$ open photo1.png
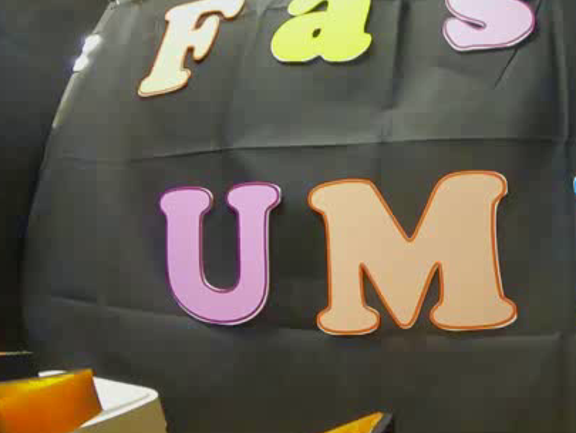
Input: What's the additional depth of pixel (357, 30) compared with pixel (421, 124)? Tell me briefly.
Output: It's 13.4 cm farther away.
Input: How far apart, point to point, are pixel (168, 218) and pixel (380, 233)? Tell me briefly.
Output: The distance is about 44.4 cm.
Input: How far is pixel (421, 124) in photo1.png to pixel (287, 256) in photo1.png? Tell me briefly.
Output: About 33.4 cm apart.
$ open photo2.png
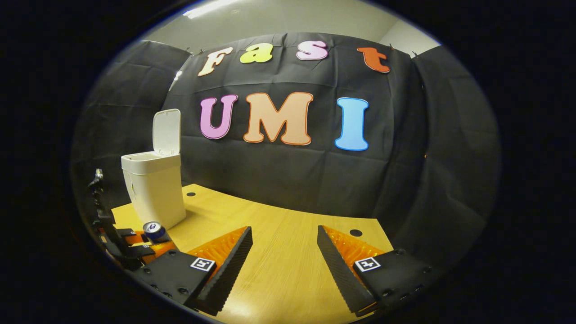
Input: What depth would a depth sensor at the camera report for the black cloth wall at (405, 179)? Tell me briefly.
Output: I'd say 55.1 cm.
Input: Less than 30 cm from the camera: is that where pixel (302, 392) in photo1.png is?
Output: No
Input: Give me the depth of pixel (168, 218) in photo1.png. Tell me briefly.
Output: That's 93.1 cm.
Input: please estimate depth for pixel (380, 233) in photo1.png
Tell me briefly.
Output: I'd estimate 72.6 cm.
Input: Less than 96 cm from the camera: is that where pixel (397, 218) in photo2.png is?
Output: Yes
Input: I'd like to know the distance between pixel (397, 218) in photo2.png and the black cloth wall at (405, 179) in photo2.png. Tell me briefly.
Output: Around 24.3 cm, point to point.
